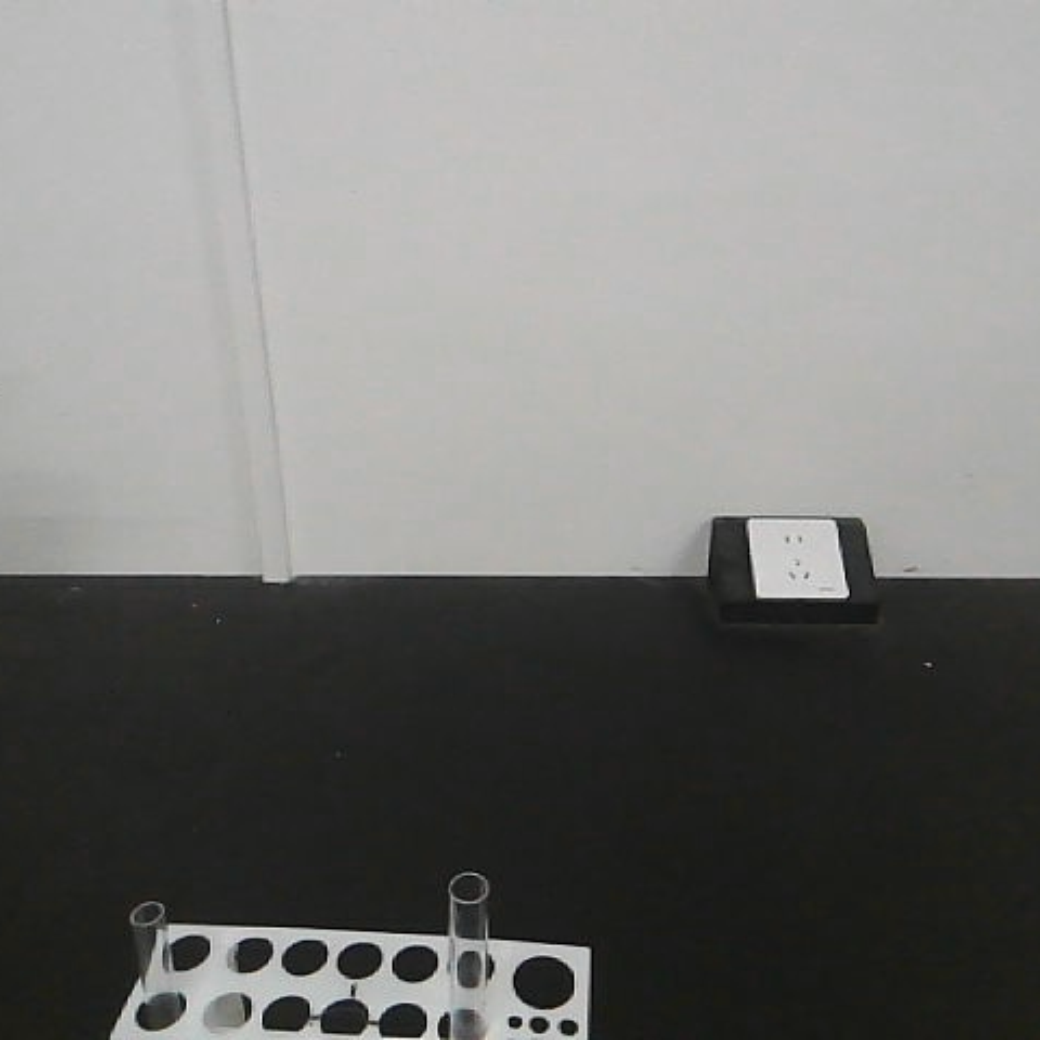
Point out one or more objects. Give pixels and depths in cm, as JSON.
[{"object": "black socket mounting box", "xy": [768, 570], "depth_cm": 99.0}]
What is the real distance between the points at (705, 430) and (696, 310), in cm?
11.5
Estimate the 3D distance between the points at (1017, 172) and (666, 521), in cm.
43.7
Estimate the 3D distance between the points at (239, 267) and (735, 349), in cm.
45.1
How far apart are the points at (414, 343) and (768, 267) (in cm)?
32.5
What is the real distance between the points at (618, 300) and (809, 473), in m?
0.25
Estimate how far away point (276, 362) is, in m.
0.98
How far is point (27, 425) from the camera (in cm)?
102.7
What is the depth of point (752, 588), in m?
0.99
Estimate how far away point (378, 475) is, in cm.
103.8
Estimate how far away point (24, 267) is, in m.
0.96
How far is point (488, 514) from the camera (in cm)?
105.4
